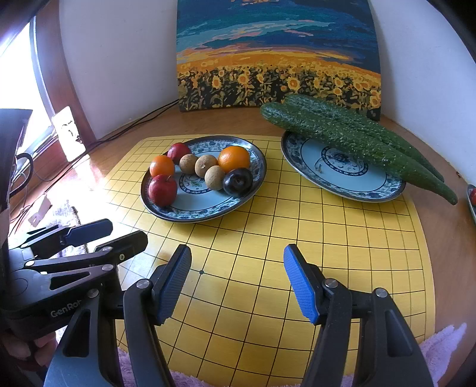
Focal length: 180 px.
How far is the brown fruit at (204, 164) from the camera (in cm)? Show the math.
Physical size: about 2.6 cm
Endpoints: (195, 173), (213, 156)
Size in the image = sqrt((213 - 195)^2 + (173 - 156)^2) = 25 px
Depth = focal length * physical size / size in the image = 180 * 2.6 / 25 = 18.7 cm
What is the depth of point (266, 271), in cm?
13.5
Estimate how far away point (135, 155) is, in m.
0.286
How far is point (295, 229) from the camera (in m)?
0.157
